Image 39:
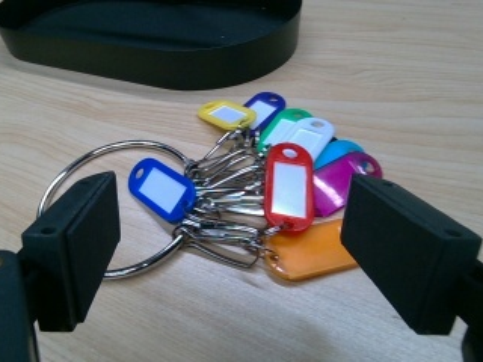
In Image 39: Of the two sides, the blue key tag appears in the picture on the left.
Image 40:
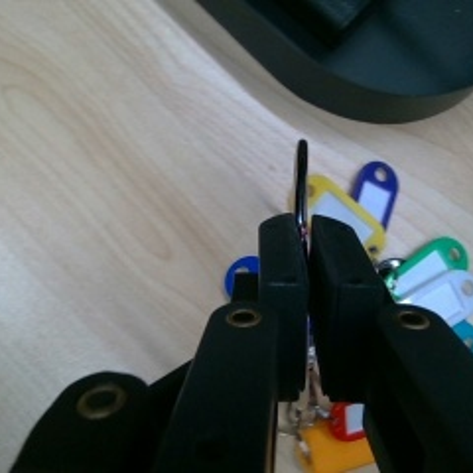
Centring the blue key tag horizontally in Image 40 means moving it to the left.
